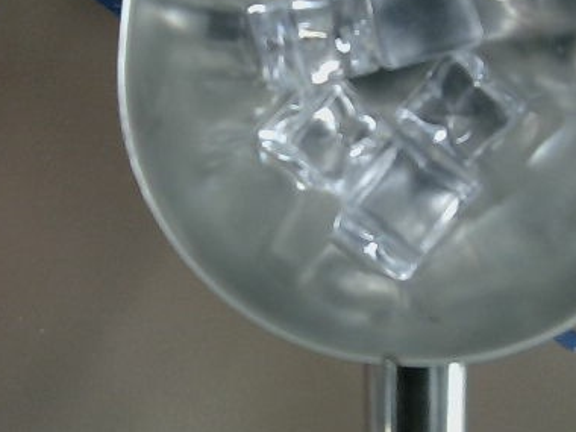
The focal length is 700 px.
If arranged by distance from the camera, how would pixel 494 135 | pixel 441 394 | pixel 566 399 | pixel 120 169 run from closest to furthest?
pixel 441 394
pixel 494 135
pixel 120 169
pixel 566 399

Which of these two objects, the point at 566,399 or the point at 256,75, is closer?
the point at 256,75

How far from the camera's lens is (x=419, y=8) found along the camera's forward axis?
0.144m

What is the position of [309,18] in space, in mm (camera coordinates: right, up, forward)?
(5, 41, 145)

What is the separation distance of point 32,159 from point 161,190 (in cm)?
22.3

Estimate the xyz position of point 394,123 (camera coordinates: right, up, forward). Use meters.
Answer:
(0.021, 0.019, 0.139)

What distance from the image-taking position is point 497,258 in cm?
12.3

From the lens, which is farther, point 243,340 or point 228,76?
point 243,340

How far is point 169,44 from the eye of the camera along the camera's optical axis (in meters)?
0.140

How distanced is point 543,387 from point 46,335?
0.247 metres

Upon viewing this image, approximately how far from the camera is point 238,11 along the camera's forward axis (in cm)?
14.5

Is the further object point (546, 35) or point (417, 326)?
point (546, 35)

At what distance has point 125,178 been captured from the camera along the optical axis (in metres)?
0.330

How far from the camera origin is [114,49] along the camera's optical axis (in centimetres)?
31.6

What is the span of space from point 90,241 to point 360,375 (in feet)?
0.476

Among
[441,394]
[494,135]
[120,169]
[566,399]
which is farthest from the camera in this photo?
[566,399]

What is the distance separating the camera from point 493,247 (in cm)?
12.5

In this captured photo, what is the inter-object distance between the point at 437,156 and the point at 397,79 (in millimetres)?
19

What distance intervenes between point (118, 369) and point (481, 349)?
27.0 cm

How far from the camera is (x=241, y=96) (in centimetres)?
14.0

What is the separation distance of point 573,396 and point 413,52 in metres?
0.271

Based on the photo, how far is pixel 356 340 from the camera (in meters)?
0.116

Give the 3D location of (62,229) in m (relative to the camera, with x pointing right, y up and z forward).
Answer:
(-0.104, -0.006, 0.337)
